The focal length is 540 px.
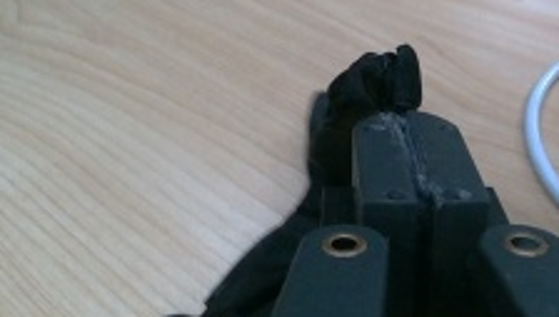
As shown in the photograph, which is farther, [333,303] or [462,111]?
[462,111]

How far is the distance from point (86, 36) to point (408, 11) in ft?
0.544

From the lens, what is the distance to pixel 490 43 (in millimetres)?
240

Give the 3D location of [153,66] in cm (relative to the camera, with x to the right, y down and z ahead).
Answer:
(-5.8, -4.4, 26.5)

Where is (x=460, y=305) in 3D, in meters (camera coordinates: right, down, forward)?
(0.027, 0.022, 0.079)

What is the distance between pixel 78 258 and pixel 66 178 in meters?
0.041

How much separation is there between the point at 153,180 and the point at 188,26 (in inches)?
4.16

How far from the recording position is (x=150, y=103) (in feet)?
0.806

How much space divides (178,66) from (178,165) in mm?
66

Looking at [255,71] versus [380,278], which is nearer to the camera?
[380,278]

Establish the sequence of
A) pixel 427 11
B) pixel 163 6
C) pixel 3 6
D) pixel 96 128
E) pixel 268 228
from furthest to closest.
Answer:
1. pixel 3 6
2. pixel 163 6
3. pixel 427 11
4. pixel 96 128
5. pixel 268 228

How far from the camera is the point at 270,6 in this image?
0.289 m

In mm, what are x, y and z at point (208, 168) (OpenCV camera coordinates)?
(-26, 4, 213)

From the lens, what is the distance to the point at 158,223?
19.8 centimetres

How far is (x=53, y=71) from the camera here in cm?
27.5

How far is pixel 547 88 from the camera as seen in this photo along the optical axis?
0.684ft

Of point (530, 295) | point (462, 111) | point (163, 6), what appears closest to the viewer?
point (530, 295)

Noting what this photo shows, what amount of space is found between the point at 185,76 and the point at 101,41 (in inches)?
2.37

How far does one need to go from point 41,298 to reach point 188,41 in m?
0.140

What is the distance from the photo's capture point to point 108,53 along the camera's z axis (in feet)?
0.915

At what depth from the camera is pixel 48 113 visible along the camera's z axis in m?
0.252

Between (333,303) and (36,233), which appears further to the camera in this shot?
(36,233)

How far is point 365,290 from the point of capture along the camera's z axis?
63 millimetres
